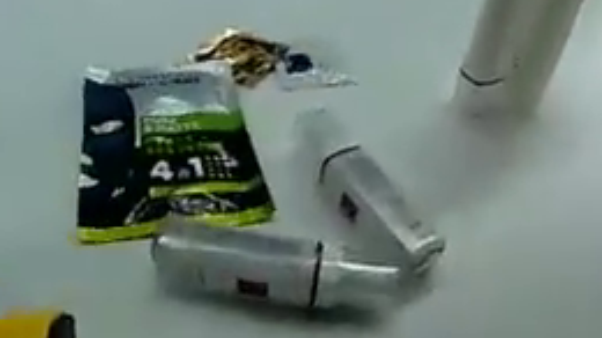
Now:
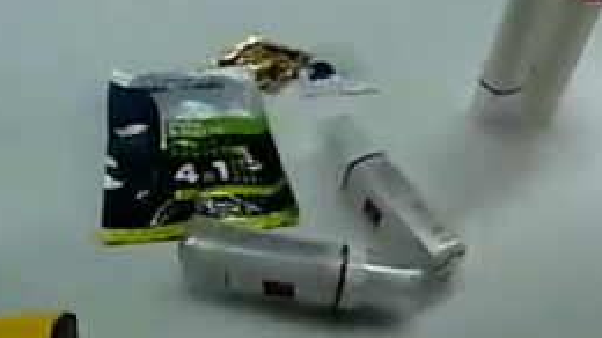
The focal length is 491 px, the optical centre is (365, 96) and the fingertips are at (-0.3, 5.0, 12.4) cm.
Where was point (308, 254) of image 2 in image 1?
[282, 253]
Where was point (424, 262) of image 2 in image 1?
[401, 260]
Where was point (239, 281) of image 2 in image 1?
[214, 279]
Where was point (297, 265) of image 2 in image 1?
[271, 264]
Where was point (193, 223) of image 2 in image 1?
[167, 221]
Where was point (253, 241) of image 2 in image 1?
[228, 239]
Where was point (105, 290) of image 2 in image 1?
[84, 290]
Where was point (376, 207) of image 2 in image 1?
[353, 202]
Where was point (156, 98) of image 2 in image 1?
[131, 94]
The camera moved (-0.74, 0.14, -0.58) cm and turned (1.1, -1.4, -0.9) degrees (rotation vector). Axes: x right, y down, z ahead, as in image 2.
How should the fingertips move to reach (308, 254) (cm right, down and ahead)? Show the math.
Match in image 1: (282, 253)
Lens distortion: too large to triangulate
Depth ≈ 23.3 cm
Right of the camera ≈ -2.8 cm
Down from the camera ≈ 7.8 cm
From the fingertips = (right, down, depth) − fingertips = (-2.8, 7.8, 23.3) − (-0.3, 5.0, 12.4) = (-2.5, 2.8, 10.9) cm
Is that point where the fingertips would close? no
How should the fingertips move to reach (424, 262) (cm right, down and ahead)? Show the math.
Match in image 1: (401, 260)
Lens distortion: too large to triangulate
Depth ≈ 25.8 cm
Right of the camera ≈ 3.3 cm
Down from the camera ≈ 9.2 cm
From the fingertips = (right, down, depth) − fingertips = (3.3, 9.2, 25.8) − (-0.3, 5.0, 12.4) = (3.6, 4.2, 13.4) cm
Is that point where the fingertips would close? no
